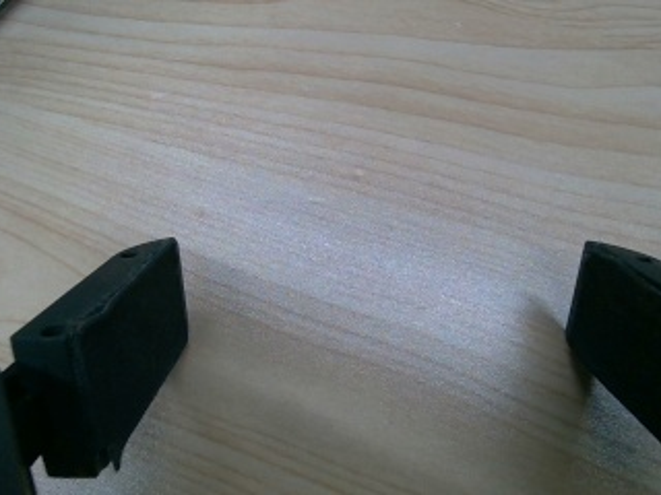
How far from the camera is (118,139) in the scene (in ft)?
0.434

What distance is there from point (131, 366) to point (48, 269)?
6.2 centimetres

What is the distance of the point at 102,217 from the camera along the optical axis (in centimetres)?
12.1

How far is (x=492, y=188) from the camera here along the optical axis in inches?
4.71

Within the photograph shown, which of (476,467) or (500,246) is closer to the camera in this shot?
(476,467)

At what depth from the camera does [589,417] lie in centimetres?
9.5

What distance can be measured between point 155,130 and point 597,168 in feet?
0.413

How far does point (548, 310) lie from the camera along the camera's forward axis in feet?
0.346

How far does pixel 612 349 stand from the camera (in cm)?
7.9

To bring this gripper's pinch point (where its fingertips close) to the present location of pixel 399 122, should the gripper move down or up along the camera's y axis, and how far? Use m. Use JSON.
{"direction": "up", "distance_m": 0.043}

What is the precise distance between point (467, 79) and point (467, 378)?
90mm

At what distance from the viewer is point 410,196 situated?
0.120 meters

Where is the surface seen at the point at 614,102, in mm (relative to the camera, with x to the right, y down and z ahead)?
(84, -43, 131)

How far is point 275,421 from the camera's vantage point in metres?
0.097

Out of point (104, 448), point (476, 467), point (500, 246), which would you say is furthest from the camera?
point (500, 246)

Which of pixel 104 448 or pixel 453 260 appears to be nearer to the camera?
pixel 104 448

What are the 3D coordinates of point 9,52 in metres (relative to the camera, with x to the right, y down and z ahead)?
(-0.107, -0.065, 0.150)

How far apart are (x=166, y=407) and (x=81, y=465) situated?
0.124 ft

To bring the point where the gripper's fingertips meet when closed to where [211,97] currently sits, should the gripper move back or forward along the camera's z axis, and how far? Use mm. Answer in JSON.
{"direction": "forward", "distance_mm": 25}

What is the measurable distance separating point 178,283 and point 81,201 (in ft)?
0.179

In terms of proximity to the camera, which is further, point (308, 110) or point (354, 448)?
point (308, 110)

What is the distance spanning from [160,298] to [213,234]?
3.8 cm

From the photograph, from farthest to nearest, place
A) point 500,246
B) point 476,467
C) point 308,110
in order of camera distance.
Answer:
point 308,110, point 500,246, point 476,467

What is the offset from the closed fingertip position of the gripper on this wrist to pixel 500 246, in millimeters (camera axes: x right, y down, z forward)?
(32, -7, 0)

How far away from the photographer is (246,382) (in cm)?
10.1

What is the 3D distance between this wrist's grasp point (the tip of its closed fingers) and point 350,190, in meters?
0.024

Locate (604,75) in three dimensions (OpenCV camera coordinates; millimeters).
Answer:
(84, -53, 135)
